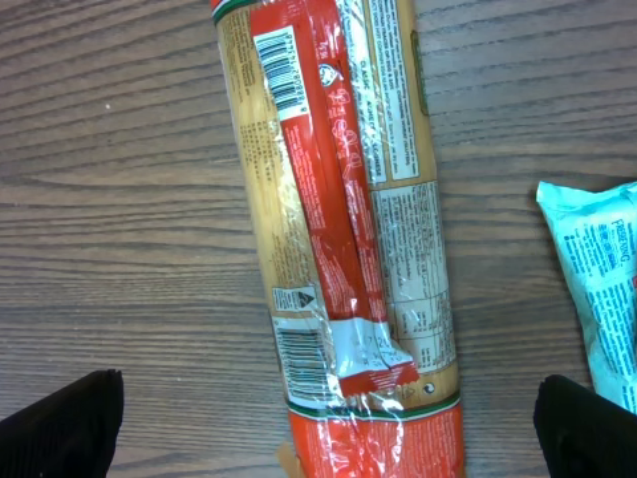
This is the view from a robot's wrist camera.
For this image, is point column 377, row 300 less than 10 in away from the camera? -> yes
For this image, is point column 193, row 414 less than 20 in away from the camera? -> yes
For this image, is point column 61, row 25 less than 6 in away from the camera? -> no
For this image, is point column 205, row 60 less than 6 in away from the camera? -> no
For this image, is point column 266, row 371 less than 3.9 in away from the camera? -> no
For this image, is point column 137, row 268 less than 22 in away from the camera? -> yes
